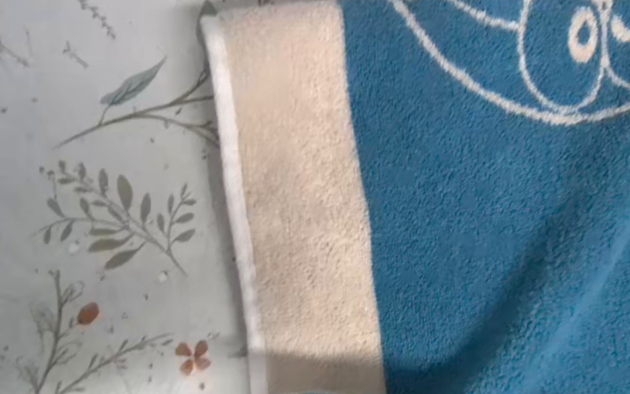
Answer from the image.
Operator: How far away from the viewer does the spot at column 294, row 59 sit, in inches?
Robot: Somewhere near 8.2 inches.
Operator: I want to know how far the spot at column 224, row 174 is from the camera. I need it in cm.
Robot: It's roughly 20.3 centimetres from the lens.
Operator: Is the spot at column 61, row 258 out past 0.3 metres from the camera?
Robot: no
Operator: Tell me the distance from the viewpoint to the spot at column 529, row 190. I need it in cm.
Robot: The depth is 22.3 centimetres.
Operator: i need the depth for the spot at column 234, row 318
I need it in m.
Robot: Roughly 0.204 metres from the viewpoint.
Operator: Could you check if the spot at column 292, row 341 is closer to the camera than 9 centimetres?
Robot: no
